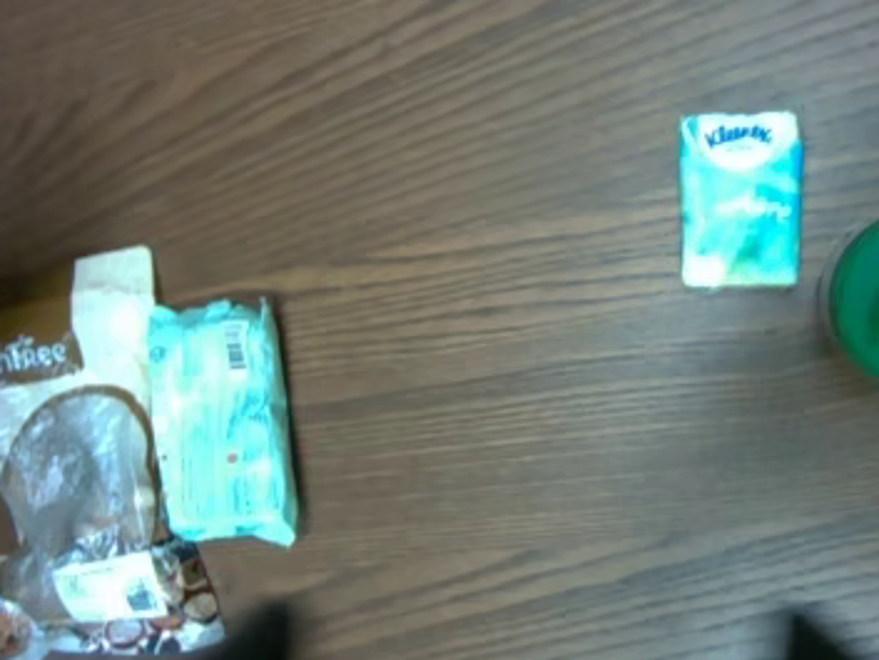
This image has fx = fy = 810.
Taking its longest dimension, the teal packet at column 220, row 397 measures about 0.12 m.
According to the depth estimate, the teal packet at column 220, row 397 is 0.42 m from the camera.
